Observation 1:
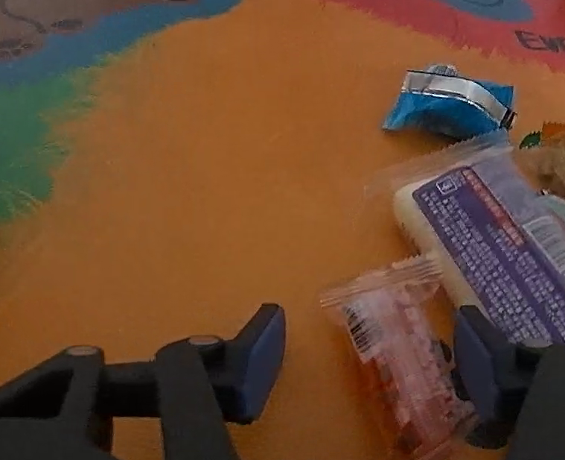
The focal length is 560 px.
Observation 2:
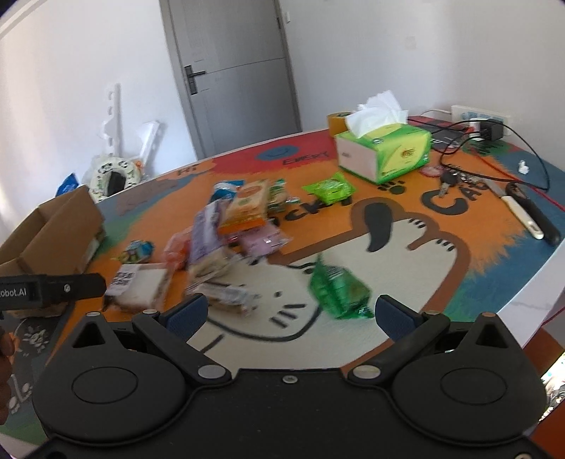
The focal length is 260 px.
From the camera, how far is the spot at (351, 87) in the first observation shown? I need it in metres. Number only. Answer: 0.276
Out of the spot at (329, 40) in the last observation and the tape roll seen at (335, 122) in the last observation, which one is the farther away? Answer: spot at (329, 40) in the last observation
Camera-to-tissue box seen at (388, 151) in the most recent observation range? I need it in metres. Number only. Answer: 0.335
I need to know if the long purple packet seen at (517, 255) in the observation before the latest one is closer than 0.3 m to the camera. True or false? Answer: True.
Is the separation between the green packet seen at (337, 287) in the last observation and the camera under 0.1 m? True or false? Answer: False.
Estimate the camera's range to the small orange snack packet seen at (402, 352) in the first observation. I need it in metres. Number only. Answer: 0.150
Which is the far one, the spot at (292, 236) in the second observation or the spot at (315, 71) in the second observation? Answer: spot at (315, 71) in the second observation
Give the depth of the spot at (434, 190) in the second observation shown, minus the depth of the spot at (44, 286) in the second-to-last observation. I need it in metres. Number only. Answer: 0.152
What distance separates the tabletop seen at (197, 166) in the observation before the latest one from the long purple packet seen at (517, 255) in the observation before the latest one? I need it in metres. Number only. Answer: 0.128
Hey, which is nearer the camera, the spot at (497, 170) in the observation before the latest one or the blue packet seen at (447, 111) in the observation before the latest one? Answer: spot at (497, 170) in the observation before the latest one
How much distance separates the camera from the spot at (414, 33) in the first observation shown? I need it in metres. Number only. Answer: 0.330
